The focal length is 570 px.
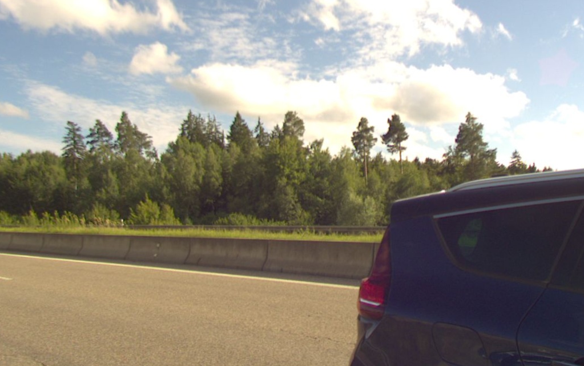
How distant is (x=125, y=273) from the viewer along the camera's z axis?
15.3m

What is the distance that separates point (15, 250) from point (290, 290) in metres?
20.0

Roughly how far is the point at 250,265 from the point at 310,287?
440 centimetres

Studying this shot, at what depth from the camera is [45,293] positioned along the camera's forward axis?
11561 millimetres

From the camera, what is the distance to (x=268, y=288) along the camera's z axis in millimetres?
11387

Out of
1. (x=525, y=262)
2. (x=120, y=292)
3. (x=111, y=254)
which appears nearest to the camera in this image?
(x=525, y=262)

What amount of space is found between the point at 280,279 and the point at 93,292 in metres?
3.96

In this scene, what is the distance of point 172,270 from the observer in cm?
1598

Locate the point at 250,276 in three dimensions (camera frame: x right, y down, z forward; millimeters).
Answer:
(-1001, 2208, 13899)

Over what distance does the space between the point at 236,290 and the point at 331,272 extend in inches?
111

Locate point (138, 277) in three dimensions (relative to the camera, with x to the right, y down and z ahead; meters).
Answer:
(-3.74, 2.25, 14.12)

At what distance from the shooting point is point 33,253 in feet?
82.6

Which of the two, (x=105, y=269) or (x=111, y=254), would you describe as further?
(x=111, y=254)

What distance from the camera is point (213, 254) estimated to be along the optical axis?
656 inches

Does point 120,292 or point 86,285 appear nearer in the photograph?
point 120,292

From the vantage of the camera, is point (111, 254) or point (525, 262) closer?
point (525, 262)

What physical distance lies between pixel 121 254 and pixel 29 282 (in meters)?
6.54

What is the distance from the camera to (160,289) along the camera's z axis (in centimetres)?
1167

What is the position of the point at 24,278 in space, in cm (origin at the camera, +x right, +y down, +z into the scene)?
(-677, 236, 1483)

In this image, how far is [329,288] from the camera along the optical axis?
36.3ft

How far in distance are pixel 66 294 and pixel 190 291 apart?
2380mm

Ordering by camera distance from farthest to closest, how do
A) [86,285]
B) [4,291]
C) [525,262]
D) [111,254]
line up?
[111,254] > [86,285] > [4,291] > [525,262]

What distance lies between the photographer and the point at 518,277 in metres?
1.89
